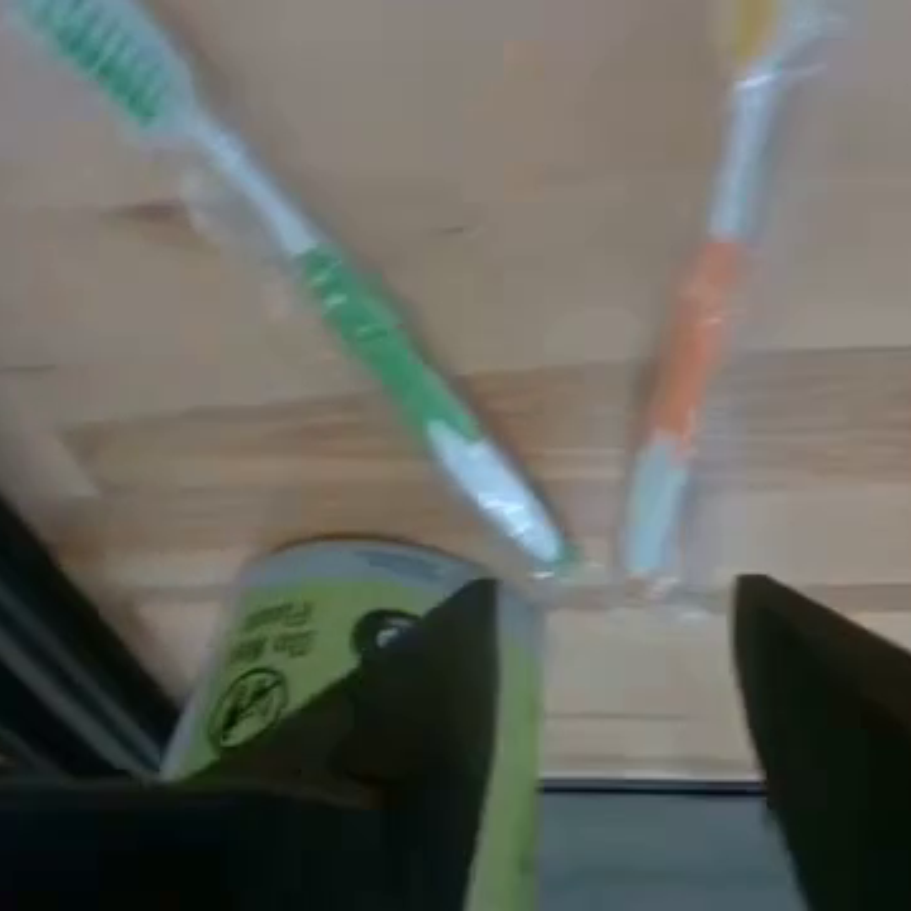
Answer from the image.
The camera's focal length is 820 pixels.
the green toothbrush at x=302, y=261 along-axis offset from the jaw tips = 3.3in
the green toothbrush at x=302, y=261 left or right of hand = left
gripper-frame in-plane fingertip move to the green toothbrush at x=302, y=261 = left by 2.5in and up by 1.4in
